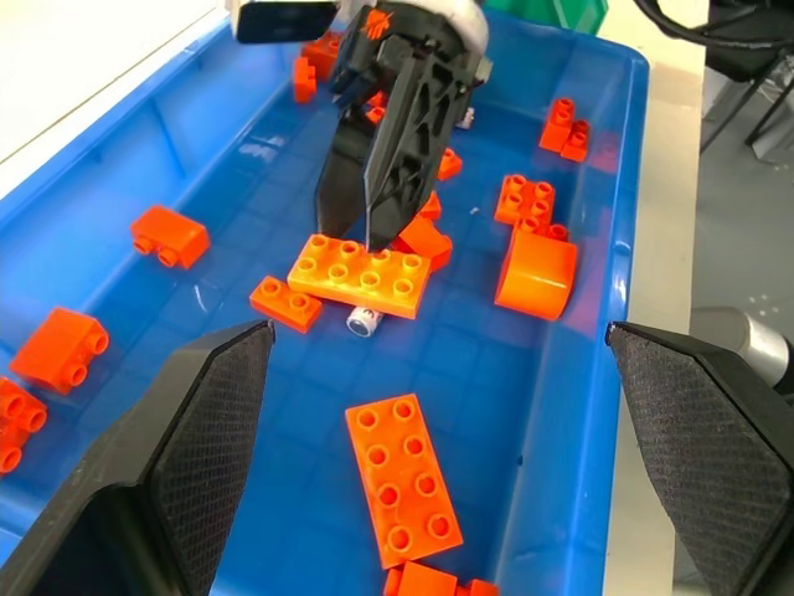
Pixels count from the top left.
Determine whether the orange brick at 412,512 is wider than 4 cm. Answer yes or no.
no
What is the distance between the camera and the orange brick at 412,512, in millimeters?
176 mm
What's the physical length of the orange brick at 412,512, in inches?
2.3 in
